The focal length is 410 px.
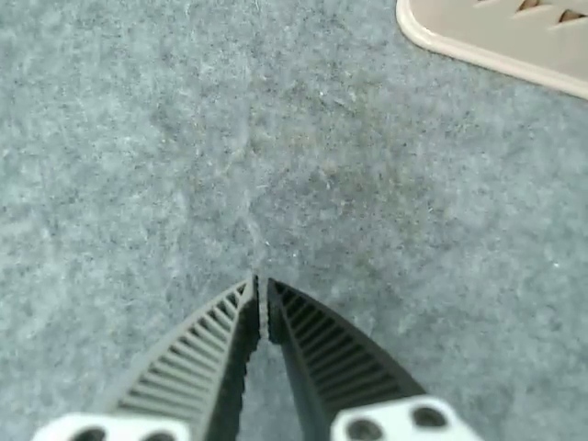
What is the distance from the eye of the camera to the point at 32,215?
0.149m

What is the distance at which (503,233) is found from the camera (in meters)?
0.169

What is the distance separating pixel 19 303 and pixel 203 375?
0.091m

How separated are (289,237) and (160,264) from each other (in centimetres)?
4.8

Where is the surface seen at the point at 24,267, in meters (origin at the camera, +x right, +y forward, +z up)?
(-0.093, 0.144, -0.016)

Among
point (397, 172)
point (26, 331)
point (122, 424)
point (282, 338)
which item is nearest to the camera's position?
point (122, 424)

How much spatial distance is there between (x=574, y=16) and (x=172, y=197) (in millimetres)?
168

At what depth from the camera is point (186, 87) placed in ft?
0.555

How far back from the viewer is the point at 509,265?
0.165 meters

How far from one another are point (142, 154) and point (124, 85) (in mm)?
31

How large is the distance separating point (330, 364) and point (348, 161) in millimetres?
97

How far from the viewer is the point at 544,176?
0.178m

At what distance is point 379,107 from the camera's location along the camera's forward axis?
177 millimetres

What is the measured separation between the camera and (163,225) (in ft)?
0.504

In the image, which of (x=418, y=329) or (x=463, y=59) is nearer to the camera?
(x=418, y=329)

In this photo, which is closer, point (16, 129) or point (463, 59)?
point (16, 129)

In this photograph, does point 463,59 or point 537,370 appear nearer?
point 537,370

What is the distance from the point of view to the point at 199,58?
0.570 feet

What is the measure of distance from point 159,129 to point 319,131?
0.064m

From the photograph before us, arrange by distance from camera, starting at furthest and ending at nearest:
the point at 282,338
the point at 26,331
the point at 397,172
the point at 397,172 → the point at 26,331 → the point at 282,338

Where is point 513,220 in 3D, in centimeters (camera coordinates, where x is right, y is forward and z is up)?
(9.0, 17.0, 0.1)

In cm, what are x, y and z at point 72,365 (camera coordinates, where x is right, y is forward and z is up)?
(-7.3, 13.8, -4.8)

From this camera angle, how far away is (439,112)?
18.0 centimetres
